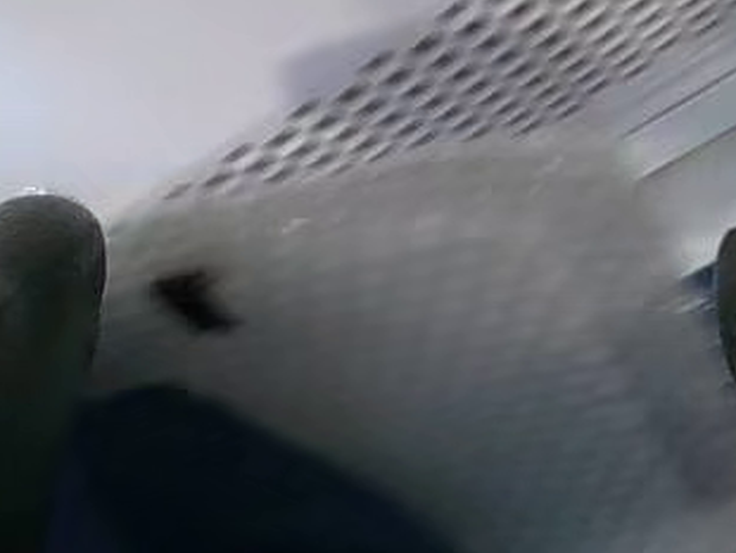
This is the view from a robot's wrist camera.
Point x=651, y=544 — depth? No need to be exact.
29 centimetres.
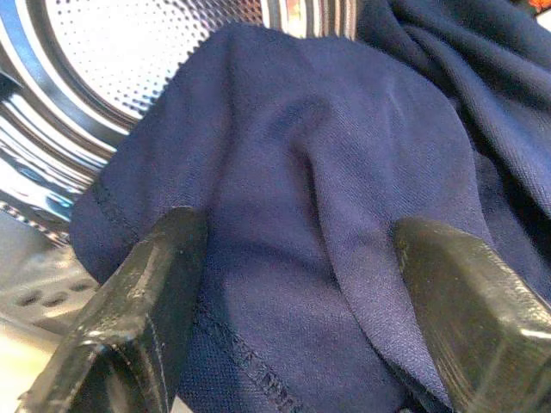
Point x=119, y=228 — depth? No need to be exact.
11 centimetres.
